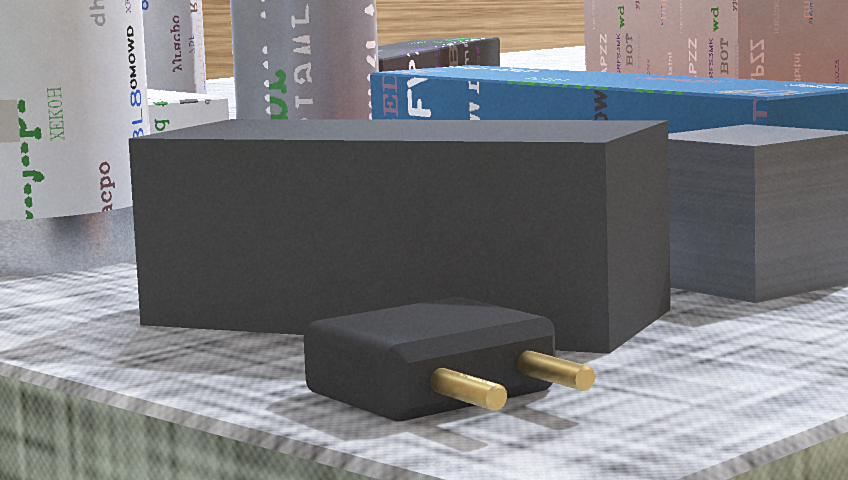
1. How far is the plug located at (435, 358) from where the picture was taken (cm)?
29.2 centimeters
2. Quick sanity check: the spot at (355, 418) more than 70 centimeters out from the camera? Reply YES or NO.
NO
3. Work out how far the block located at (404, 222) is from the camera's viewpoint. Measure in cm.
35.2 centimeters
